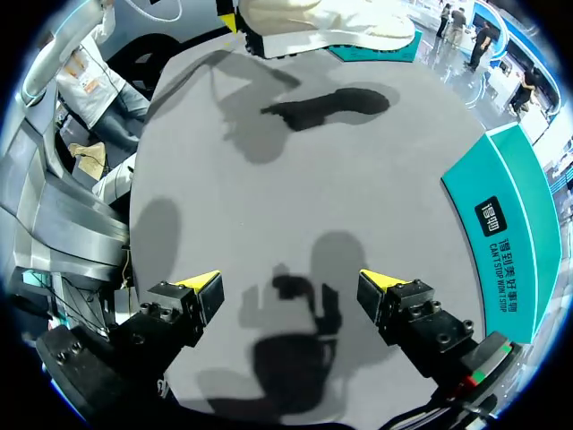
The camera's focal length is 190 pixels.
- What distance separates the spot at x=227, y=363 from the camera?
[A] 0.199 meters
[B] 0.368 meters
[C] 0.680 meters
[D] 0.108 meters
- [A] 0.199 meters
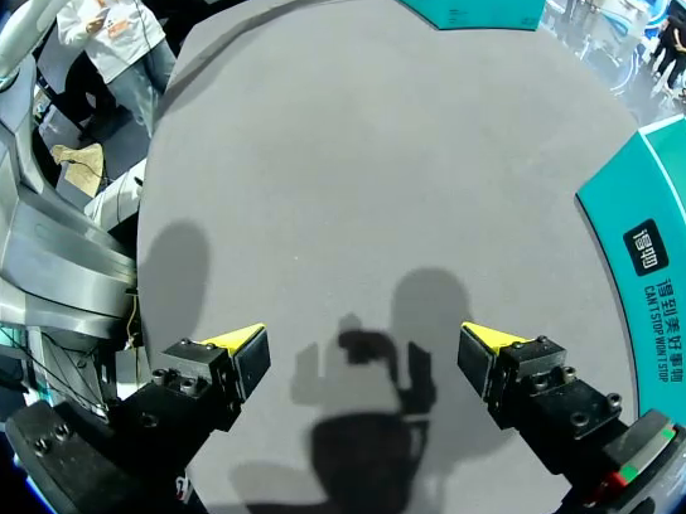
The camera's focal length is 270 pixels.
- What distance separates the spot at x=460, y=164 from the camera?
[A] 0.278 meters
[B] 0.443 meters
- [A] 0.278 meters
